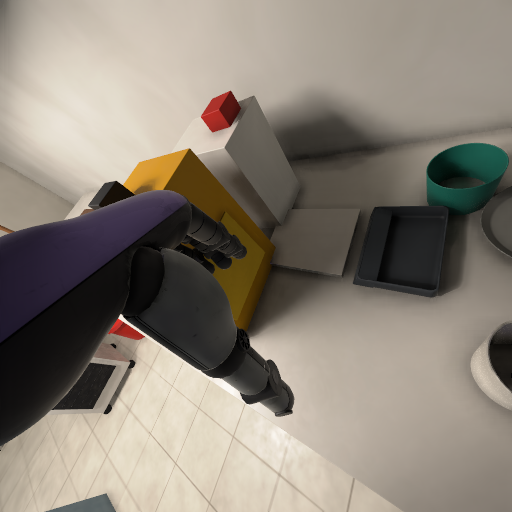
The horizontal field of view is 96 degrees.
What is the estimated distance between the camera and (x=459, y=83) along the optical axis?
1.472 ft

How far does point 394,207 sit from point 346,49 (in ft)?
1.115

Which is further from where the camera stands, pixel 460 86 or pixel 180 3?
pixel 180 3

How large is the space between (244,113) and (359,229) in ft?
1.203

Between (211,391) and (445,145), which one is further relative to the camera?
(211,391)

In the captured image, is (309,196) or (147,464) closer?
(309,196)

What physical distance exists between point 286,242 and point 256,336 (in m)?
0.253

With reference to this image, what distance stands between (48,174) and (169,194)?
268.7 centimetres

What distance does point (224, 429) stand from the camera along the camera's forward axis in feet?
4.687

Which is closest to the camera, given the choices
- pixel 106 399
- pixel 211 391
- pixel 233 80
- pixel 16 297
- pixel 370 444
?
pixel 16 297

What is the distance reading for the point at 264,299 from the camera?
1.909ft

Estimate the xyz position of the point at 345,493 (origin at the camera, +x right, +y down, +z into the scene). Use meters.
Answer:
(0.405, 1.075, 1.030)

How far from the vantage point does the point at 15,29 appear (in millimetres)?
743

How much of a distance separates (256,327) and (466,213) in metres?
0.494

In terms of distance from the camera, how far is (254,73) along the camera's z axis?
0.580m

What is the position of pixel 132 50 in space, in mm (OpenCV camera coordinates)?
(-354, -588, 652)

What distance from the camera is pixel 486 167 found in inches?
17.07

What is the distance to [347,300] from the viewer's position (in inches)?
18.82

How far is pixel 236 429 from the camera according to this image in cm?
139.3

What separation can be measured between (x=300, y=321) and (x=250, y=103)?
49.1 centimetres

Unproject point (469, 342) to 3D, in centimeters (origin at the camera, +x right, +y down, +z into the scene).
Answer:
(33.4, 13.5, 35.6)

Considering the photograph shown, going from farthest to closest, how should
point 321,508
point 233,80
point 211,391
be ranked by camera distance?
point 211,391, point 321,508, point 233,80

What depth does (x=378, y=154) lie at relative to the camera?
0.620 meters
